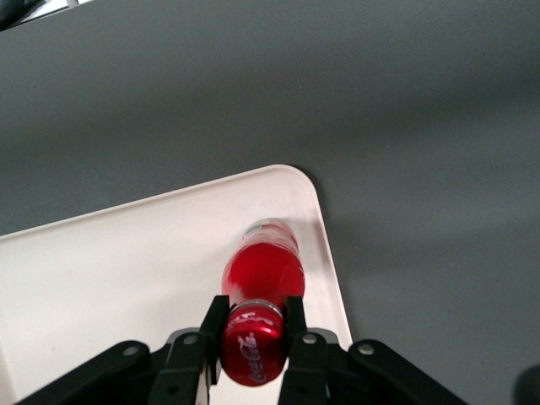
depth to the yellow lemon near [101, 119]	Yellow lemon not found
